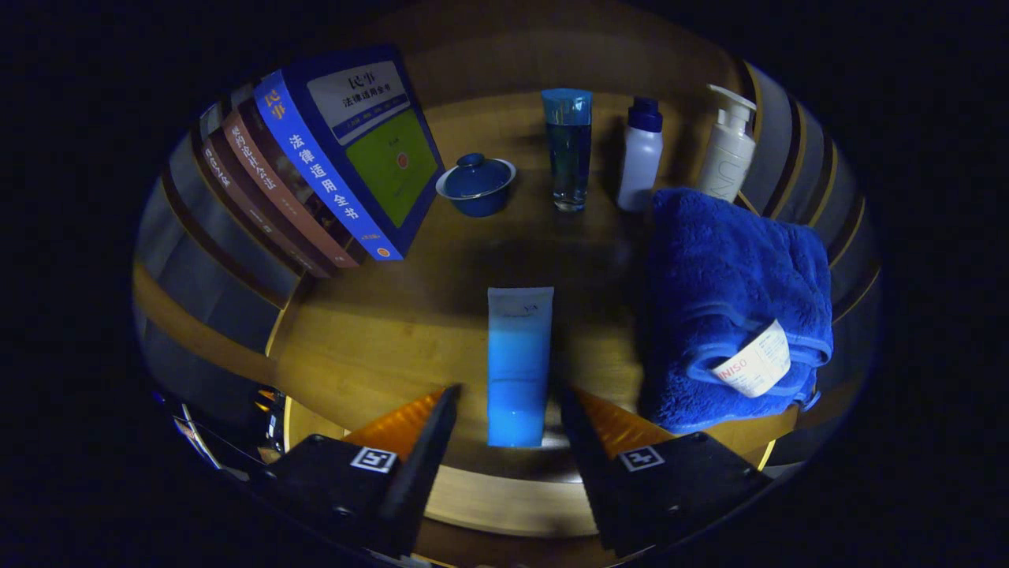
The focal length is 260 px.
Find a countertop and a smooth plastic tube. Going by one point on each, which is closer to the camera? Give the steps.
Countertop: pixel (378, 340), depth ≈ 18.9 cm
Smooth plastic tube: pixel (517, 362), depth ≈ 13.6 cm
Comparison: 13.6 < 18.9
Answer: smooth plastic tube
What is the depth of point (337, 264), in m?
0.241
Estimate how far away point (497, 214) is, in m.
0.247
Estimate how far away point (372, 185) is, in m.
0.175
